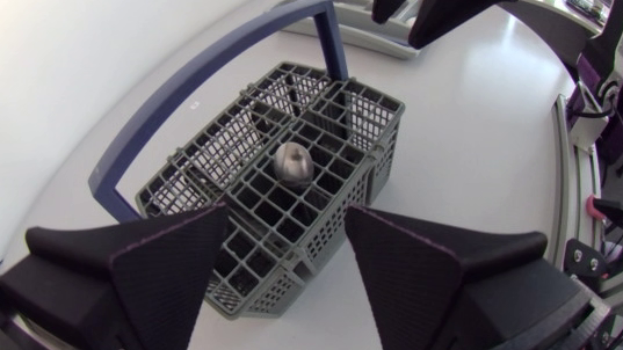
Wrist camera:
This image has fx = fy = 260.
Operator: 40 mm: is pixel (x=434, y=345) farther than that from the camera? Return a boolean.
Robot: true
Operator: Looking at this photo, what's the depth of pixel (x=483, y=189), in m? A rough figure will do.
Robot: Depth: 0.28 m.
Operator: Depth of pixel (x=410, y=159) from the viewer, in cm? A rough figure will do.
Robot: It's 32 cm away.
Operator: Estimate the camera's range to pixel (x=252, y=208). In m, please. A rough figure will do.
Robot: Looks like 0.19 m.
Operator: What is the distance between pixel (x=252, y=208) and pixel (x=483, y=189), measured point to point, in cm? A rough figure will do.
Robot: My estimate is 28 cm.
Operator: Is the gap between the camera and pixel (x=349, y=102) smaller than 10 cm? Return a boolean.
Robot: false
